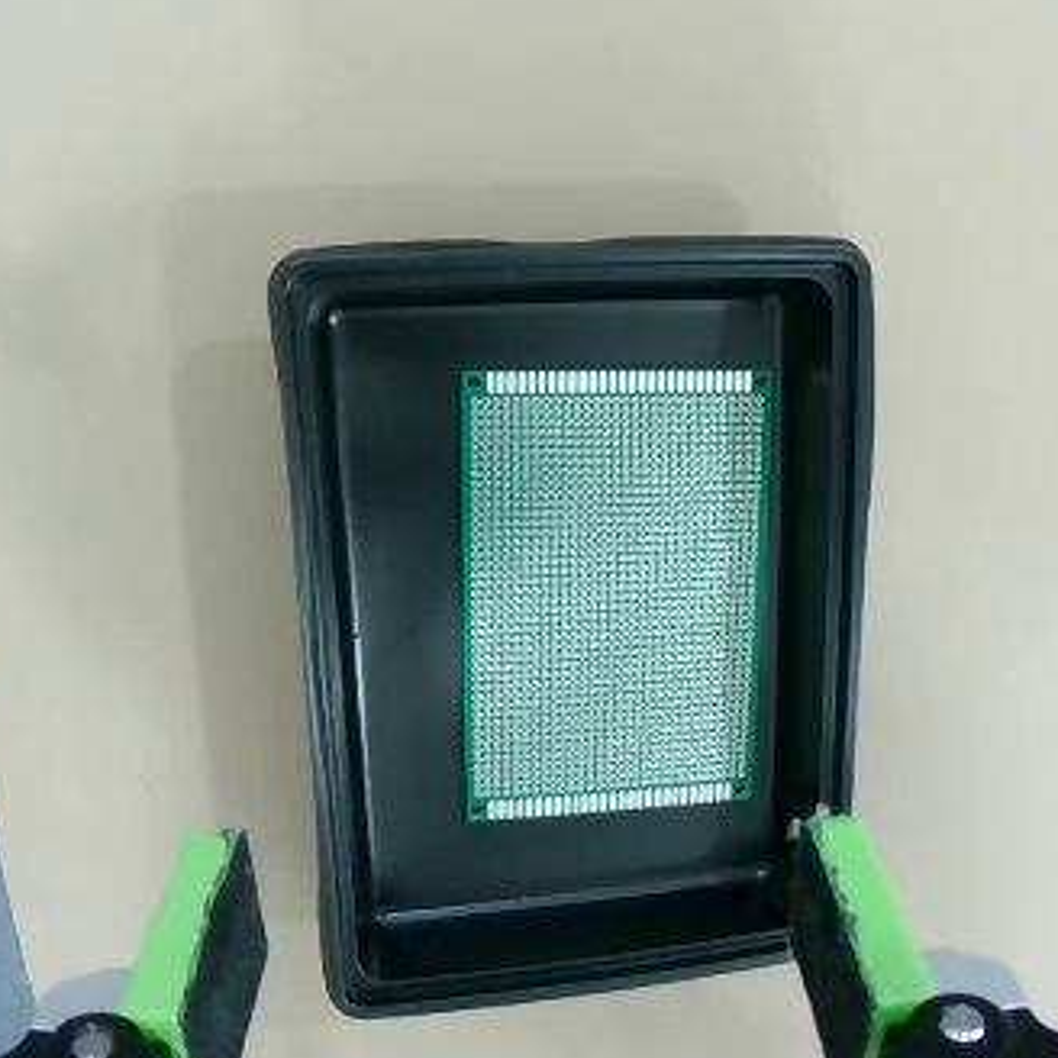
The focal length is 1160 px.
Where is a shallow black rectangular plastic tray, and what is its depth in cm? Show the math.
Pixel: (443, 911)
Edge pixels: (303, 635), (859, 590)
Apparent size = √((859 − 303)² + (635 − 590)²) = 558 px
Real size ≈ 13.4 cm
Depth = focal length × real size / apparent size = 1160 × 13.4 / 558 = 27.9 cm
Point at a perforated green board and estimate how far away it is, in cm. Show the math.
Pixel: (614, 488)
Edge pixels: (617, 372), (617, 811)
Apparent size = 811 − 372 = 439 px
Real size ≈ 11.8 cm
Depth = focal length × real size / apparent size = 1160 × 11.8 / 439 = 31.2 cm
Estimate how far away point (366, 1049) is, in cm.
31.9
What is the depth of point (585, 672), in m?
0.300
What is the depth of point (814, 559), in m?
0.283
